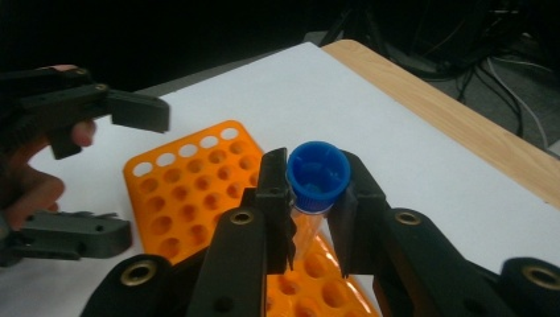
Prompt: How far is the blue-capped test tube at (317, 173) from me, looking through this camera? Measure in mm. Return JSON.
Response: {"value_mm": 94}

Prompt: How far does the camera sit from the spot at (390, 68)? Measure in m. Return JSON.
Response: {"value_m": 0.49}

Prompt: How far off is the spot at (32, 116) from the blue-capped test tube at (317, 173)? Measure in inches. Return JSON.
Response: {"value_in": 7}

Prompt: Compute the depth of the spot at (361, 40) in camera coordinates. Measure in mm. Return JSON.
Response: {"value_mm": 1443}

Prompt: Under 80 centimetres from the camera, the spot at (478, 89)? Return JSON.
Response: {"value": false}

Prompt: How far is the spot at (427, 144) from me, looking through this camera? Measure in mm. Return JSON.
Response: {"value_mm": 347}

